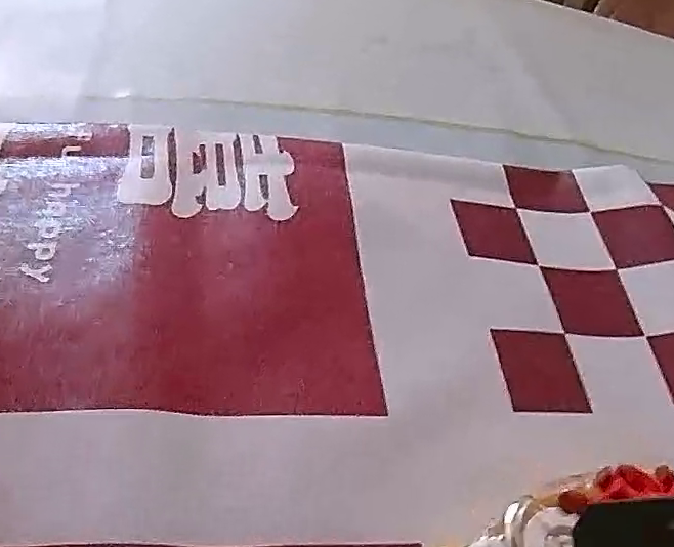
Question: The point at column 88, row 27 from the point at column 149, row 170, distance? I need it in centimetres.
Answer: 12.0 cm.

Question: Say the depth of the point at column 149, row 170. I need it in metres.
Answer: 0.263 m.

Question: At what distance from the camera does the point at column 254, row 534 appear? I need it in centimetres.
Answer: 17.3 cm.

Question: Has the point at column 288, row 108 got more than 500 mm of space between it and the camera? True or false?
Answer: False.

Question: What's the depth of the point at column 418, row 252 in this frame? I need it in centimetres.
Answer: 25.9 cm.

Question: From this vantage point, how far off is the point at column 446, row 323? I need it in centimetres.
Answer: 23.7 cm.

